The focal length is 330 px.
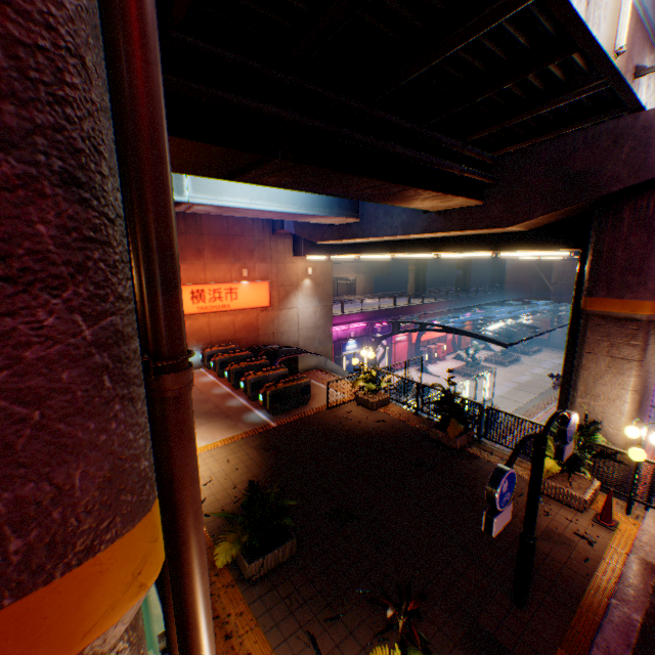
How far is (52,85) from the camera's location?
2.99 ft

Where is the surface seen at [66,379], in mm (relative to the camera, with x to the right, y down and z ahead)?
(-801, 158, 1003)

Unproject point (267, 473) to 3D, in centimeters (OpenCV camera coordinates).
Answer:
(-170, 415, 931)

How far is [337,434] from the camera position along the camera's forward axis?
11.4 metres

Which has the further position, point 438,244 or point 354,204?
point 354,204

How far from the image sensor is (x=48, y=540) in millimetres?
1015

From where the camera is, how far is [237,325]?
774 inches

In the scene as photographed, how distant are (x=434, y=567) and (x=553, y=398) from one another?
2913 cm

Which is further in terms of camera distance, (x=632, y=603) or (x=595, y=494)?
(x=595, y=494)

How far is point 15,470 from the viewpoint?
0.94m

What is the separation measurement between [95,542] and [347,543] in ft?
23.4

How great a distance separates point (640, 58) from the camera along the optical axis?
6449 mm

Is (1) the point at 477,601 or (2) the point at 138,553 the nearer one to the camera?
(2) the point at 138,553

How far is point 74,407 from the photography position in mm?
1028

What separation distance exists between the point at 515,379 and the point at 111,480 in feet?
127

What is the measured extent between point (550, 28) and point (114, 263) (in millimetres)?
7296

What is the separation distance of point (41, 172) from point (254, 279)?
1948cm

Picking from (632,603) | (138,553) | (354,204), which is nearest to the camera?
(138,553)

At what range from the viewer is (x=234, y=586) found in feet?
19.9

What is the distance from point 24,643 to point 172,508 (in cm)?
75

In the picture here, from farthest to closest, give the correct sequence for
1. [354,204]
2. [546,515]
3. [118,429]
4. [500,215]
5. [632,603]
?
[354,204]
[500,215]
[546,515]
[632,603]
[118,429]

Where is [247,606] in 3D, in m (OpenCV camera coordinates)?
(-1.40, 4.86, 5.71)

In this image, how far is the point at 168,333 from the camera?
5.17ft
